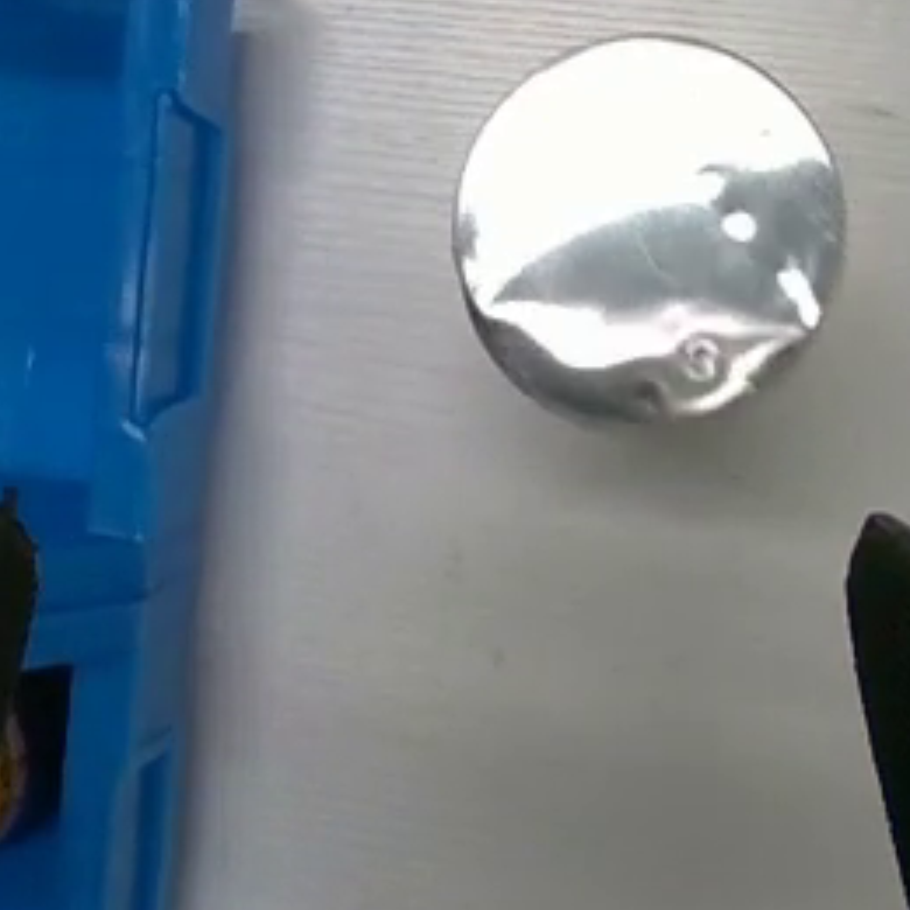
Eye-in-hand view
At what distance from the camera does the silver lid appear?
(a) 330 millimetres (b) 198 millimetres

b

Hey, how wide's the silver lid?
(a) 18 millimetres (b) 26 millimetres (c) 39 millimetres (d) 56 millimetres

d

